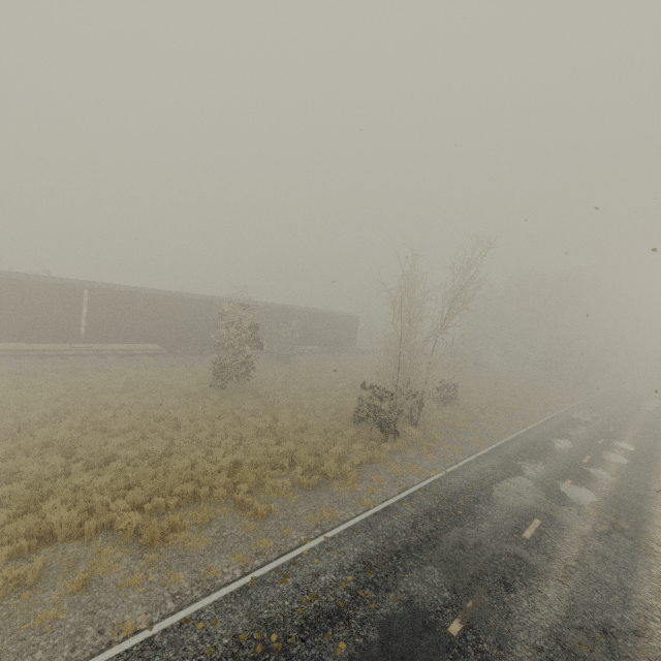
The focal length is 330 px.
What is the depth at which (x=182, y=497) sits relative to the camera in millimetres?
10367

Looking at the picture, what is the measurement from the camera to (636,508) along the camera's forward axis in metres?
13.5

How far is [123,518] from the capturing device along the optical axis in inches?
340

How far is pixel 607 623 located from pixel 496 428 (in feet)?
48.4

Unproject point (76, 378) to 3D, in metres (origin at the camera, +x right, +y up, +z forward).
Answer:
(-14.01, -2.65, 18.27)

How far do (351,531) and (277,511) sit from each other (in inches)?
93.6

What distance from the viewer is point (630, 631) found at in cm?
767

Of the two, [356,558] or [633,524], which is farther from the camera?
[633,524]

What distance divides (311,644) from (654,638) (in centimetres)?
800

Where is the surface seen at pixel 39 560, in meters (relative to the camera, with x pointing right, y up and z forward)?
(-6.14, -4.85, 6.98)

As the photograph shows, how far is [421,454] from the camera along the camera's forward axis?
16047 millimetres

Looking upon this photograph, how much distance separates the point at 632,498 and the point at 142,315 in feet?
95.2

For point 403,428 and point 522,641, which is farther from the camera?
point 403,428

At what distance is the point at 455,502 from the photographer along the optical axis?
39.1ft

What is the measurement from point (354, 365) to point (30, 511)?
2812 centimetres

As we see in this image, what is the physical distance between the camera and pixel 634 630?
7723 millimetres

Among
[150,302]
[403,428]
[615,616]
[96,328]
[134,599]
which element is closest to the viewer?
[134,599]

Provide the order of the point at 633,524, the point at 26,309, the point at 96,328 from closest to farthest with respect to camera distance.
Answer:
the point at 633,524 < the point at 26,309 < the point at 96,328

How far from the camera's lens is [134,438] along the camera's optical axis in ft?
45.4

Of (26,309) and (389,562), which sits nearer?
(389,562)

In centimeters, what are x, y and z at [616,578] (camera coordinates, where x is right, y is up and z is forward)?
(803, -698, 929)
